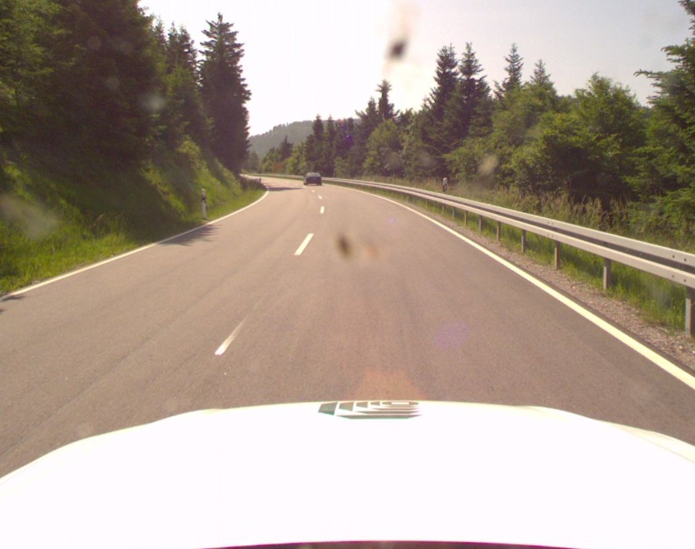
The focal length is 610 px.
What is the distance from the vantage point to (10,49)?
18.4 meters

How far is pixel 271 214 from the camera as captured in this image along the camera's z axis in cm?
2335

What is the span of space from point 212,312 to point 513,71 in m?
47.4

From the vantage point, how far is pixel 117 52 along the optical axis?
2103 cm

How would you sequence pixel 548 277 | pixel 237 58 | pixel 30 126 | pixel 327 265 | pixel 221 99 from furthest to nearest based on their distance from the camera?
pixel 237 58, pixel 221 99, pixel 30 126, pixel 327 265, pixel 548 277

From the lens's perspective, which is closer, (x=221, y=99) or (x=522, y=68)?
(x=522, y=68)

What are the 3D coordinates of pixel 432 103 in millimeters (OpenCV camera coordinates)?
(8277, -16425, 57731)

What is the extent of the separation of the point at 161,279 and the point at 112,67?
46.2ft

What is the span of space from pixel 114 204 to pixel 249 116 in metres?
60.1

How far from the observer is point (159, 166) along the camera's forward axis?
29055 mm

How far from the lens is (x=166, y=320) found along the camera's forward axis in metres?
6.65

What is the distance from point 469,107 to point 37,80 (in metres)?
36.0

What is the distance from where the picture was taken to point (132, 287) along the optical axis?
8769mm

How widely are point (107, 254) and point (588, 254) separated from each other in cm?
957

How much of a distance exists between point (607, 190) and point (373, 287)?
2262 cm

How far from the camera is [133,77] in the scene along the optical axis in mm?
21741

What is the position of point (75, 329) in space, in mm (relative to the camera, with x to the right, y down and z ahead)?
(-2778, 515, 6502)

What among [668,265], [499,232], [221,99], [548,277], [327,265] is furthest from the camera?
[221,99]

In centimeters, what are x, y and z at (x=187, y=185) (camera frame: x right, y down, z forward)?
(-828, -462, 3152)

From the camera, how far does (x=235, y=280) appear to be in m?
8.97

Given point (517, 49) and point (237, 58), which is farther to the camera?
point (237, 58)

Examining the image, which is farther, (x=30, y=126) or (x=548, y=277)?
(x=30, y=126)

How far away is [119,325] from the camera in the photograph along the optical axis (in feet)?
21.4
